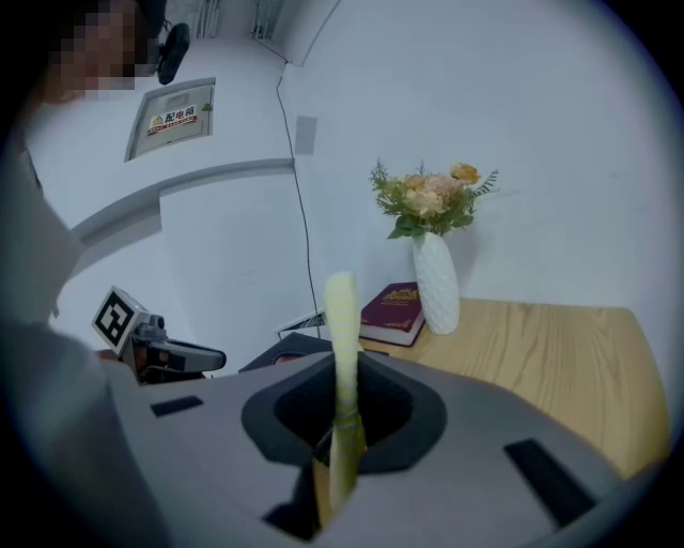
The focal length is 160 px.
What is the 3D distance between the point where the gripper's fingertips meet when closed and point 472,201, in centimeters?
26.4

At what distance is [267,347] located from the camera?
0.685 meters

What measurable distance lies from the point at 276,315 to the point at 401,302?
0.593 metres

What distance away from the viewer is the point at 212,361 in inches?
6.42

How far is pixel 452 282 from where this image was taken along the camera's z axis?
250 mm

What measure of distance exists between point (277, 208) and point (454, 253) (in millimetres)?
761

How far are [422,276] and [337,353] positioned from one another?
0.226 metres

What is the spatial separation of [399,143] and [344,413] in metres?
0.552

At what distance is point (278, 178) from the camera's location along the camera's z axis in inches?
28.35

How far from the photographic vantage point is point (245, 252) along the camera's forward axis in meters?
0.646

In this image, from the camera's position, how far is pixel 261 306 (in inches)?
26.81

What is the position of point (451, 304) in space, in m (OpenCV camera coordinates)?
(0.185, 0.057, 0.255)

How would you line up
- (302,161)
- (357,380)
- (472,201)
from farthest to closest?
1. (302,161)
2. (472,201)
3. (357,380)

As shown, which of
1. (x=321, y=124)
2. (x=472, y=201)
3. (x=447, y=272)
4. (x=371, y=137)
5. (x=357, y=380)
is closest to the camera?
(x=357, y=380)

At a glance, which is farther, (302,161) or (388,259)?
(302,161)

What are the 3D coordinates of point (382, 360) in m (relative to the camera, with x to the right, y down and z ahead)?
(0.020, 0.052, 0.088)

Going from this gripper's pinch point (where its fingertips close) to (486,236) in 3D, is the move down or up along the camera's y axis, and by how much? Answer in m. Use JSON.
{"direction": "up", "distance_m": 0.132}

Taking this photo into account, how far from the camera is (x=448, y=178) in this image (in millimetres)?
199

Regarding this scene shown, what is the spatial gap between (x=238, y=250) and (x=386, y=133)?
718 millimetres

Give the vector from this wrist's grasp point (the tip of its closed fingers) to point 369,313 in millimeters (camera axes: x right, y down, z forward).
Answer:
(60, 47, 279)

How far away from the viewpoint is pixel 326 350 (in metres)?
0.208

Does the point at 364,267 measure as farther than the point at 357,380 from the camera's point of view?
Yes

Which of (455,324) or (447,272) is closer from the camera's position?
(447,272)

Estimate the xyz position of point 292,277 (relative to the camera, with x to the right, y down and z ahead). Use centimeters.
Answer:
(-27.0, 2.7, 76.3)

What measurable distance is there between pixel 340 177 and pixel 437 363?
69.3cm

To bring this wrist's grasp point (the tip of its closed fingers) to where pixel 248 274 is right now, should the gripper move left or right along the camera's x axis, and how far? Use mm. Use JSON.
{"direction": "left", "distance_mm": 436}

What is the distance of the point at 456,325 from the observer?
0.274 metres
